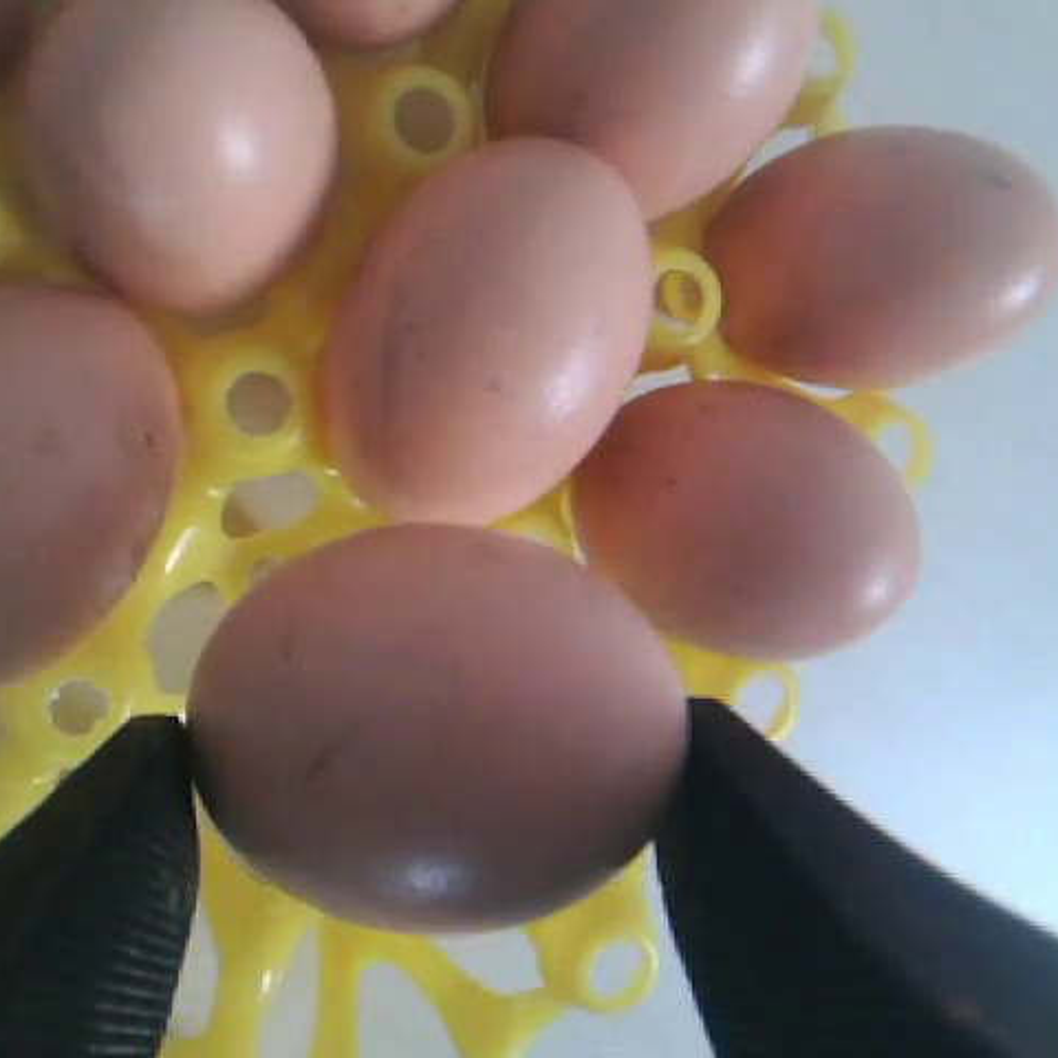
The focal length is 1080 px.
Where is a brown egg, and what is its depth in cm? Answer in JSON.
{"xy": [439, 717], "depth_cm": 10.1}
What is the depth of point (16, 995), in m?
0.07
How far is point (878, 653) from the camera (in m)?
0.24
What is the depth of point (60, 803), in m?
0.10
